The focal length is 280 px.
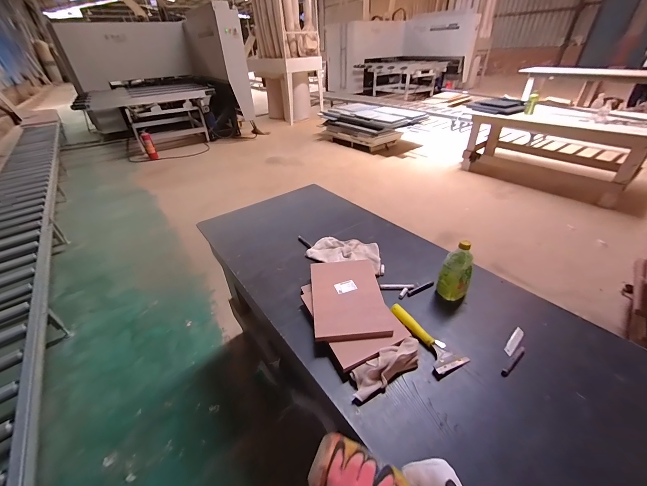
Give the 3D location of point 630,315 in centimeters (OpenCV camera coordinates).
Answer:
(179.1, 42.1, 161.0)

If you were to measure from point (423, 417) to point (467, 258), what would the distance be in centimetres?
43.2

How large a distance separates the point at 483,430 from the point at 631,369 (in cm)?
40.9

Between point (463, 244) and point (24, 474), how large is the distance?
5.268ft

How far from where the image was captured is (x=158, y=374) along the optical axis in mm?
1544

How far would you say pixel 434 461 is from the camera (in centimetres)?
45.9

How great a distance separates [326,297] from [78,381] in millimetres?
1589

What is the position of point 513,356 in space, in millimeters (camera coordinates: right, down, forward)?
(478, 285, 693)

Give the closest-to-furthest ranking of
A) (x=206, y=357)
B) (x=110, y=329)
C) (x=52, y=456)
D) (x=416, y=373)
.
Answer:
1. (x=416, y=373)
2. (x=52, y=456)
3. (x=206, y=357)
4. (x=110, y=329)

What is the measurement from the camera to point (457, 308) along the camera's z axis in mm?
835

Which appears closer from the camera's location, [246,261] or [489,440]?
[489,440]

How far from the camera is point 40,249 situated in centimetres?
207.3

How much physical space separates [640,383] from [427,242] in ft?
2.131

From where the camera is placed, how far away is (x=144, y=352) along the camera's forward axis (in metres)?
1.643

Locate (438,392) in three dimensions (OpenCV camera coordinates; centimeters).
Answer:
(26.2, 33.8, 62.7)

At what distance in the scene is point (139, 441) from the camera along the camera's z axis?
1266mm

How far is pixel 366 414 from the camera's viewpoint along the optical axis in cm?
59.2

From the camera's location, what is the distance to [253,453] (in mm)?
1191

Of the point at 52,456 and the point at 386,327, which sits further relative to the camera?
the point at 52,456

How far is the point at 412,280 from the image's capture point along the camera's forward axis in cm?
95.4

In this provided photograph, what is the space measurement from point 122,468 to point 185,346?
2.000ft

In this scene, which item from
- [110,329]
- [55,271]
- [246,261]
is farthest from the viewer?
[55,271]

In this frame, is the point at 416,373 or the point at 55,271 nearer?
the point at 416,373
